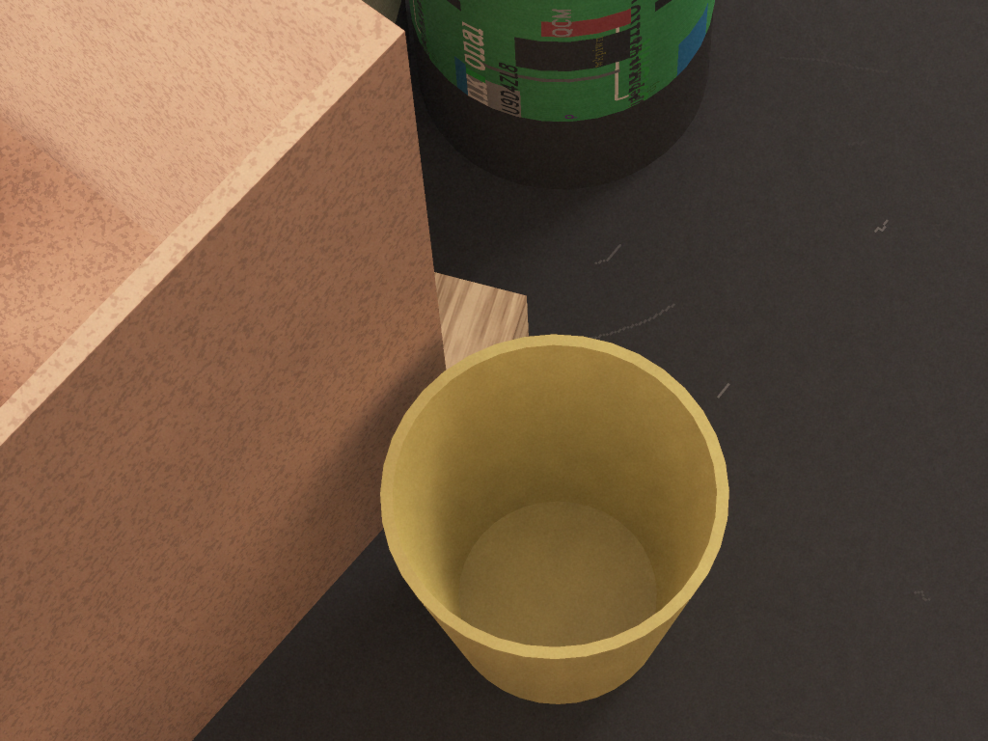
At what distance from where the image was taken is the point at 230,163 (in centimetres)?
64.6

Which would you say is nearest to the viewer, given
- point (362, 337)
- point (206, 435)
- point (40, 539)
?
point (40, 539)

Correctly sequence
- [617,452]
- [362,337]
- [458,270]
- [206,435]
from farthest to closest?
[458,270], [617,452], [362,337], [206,435]

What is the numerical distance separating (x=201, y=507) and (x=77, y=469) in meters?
0.072

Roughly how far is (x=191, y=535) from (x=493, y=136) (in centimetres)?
18.8

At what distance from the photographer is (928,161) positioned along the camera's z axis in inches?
29.64

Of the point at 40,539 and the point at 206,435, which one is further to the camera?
the point at 206,435

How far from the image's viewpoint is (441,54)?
28.11 inches

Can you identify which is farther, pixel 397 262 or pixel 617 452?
pixel 617 452

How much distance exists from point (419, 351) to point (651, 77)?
11.8 cm

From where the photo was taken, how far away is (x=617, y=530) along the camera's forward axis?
2.309 ft

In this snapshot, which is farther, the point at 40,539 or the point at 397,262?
the point at 397,262

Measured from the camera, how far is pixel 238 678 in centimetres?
68.8

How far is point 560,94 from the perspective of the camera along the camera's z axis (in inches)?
27.67

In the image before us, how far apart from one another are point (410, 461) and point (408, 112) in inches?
4.89

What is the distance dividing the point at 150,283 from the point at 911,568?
0.281 meters

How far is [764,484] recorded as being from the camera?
71.2 cm

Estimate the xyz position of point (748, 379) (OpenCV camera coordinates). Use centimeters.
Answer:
(7.2, 0.3, 72.6)

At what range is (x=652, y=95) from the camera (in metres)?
0.719

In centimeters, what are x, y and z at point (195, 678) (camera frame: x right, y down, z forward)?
(-7.7, 7.9, 65.9)

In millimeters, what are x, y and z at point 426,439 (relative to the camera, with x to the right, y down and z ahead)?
(-17, 18, 649)

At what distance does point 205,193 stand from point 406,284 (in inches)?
3.71

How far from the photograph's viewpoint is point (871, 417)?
28.33 inches
